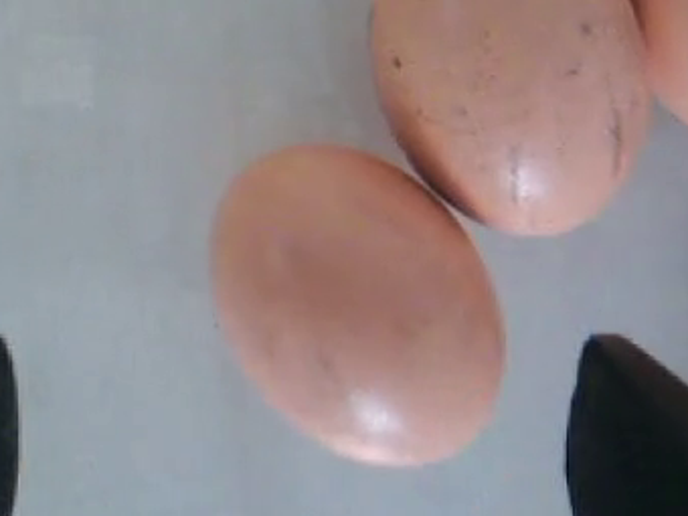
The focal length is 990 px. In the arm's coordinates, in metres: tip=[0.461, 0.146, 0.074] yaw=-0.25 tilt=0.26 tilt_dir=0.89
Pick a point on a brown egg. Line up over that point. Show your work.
Brown egg: pixel (357, 302)
Going straight down, the gripper lands at: (278, 330)
Gap right in the picture ≈ 0.012 m
Gap up in the picture ≈ 0.005 m
Picture right, in the arm's axes = (cos(yaw), sin(yaw)) = (cos(-0.25), sin(-0.25)) = (0.969, -0.247)
Picture up, in the arm's axes = (-sin(yaw), cos(yaw)) = (0.247, 0.969)
Move = gap right × picture right + gap up × picture up = 0.012 × (0.969, -0.247) + 0.005 × (0.247, 0.969) = (0.013, 0.002) m
Target = tip + move = (0.461, 0.146) + (0.013, 0.002) = (0.474, 0.148) m
Length of the move = √(0.013² + 0.002²) = 0.013 m
Lined up before the move (within 0.02 m)? 0.013 < 0.02, so yes
